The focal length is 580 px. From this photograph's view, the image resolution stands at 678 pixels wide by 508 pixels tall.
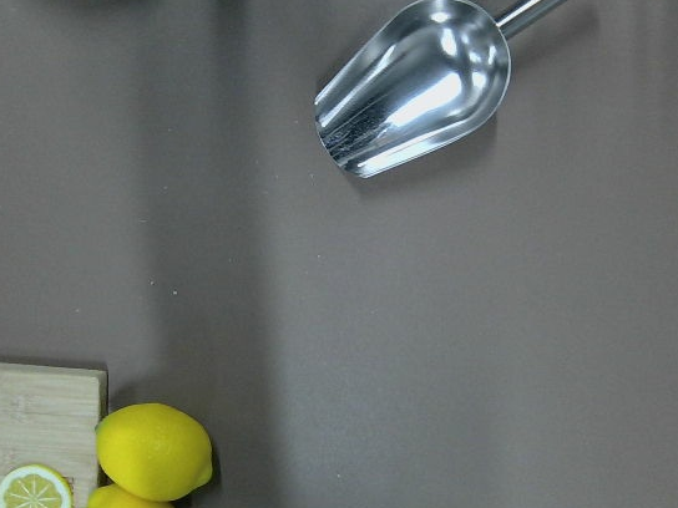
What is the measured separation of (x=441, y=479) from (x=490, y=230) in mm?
207

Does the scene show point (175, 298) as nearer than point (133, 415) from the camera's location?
No

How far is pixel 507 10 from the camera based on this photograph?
1.288ft

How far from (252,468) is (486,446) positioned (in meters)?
0.192

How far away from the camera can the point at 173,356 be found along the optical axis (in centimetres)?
46.5

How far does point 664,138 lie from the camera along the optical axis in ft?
1.443

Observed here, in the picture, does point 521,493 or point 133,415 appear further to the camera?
point 521,493

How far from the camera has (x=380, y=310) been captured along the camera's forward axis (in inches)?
18.03

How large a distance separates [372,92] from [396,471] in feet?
0.985

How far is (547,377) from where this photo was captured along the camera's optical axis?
46.0cm

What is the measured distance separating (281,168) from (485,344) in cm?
21.3

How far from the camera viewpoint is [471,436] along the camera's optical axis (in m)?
0.465

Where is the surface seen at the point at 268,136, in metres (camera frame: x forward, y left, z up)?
(0.447, 0.054, 0.091)

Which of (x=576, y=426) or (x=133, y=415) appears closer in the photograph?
(x=133, y=415)

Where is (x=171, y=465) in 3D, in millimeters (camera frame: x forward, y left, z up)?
(414, 120, -151)

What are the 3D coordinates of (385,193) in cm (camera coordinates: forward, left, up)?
(44.9, -3.7, 4.7)

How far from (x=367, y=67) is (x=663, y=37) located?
0.230m

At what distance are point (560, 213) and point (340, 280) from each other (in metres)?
0.180

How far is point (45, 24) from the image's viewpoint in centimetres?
44.4

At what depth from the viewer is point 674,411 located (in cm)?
45.9

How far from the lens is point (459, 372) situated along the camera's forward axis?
0.461 metres
